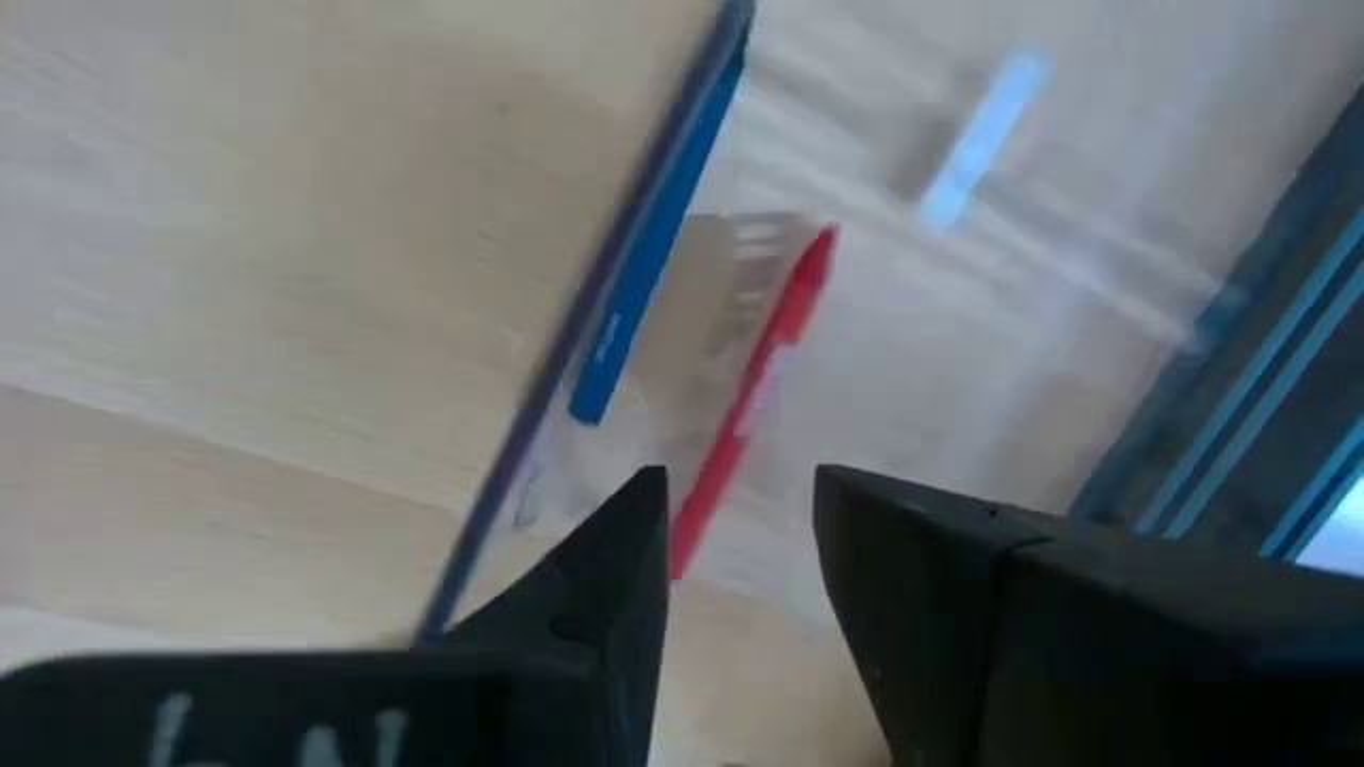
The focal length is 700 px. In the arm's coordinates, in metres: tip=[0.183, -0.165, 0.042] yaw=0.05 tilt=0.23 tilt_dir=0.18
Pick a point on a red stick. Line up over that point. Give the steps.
Red stick: pixel (751, 405)
Spot straight below the gripper: (671, 382)
Error right in the picture ≈ 0.021 m
Error up in the picture ≈ -0.008 m
Picture right, in the arm's axes = (cos(yaw), sin(yaw)) = (cos(0.05), sin(0.05)) = (0.999, 0.050)
Picture up, in the arm's axes = (-sin(yaw), cos(yaw)) = (-0.050, 0.999)
Move = error right × picture right + error up × picture up = 0.021 × (0.999, 0.050) + (-0.008) × (-0.050, 0.999) = (0.021, -0.007) m
New position = tip + move = (0.183, -0.165) + (0.021, -0.007) = (0.204, -0.172) m
Length of the move = √(0.021² + (-0.007)²) = 0.022 m
Lined up to begin with (within 0.02 m)? 0.022 ≥ 0.02, so no
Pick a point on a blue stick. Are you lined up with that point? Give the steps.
Blue stick: pixel (638, 278)
Spot straight below the gripper: (671, 382)
Error right in the picture ≈ -0.007 m
Error up in the picture ≈ 0.024 m
Picture right, in the arm's axes = (cos(yaw), sin(yaw)) = (cos(0.05), sin(0.05)) = (0.999, 0.050)
Picture up, in the arm's axes = (-sin(yaw), cos(yaw)) = (-0.050, 0.999)
Move = error right × picture right + error up × picture up = -0.007 × (0.999, 0.050) + 0.024 × (-0.050, 0.999) = (-0.008, 0.024) m
New position = tip + move = (0.183, -0.165) + (-0.008, 0.024) = (0.175, -0.141) m
Length of the move = √((-0.008)² + 0.024²) = 0.025 m
Lined up (within 0.02 m)? 0.025 ≥ 0.02, so no
